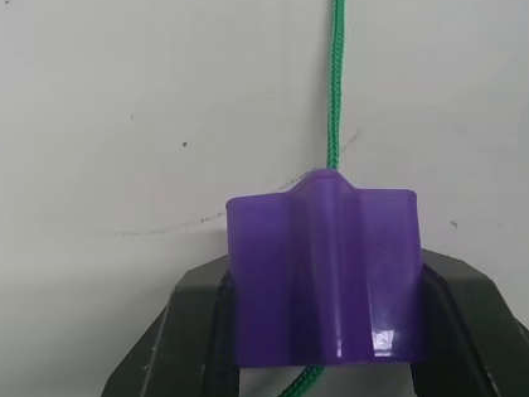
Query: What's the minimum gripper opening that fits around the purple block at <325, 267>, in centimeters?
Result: about 3.2 cm
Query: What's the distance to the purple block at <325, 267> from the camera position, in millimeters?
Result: about 76 mm
